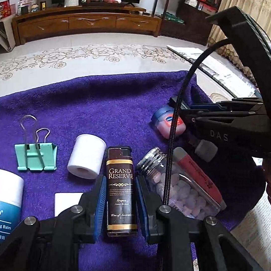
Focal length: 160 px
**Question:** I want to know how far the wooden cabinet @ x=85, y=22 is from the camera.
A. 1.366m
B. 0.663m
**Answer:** A

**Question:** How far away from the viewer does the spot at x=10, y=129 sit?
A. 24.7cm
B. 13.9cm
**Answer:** B

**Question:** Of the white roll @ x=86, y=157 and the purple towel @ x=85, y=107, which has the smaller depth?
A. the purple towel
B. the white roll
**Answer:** B

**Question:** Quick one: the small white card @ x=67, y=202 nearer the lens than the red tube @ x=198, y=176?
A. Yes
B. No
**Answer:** A

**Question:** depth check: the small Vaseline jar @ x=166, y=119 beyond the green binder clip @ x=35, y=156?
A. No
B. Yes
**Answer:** B

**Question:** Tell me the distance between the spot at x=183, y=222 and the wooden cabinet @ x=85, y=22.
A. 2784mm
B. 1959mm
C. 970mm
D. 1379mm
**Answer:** B

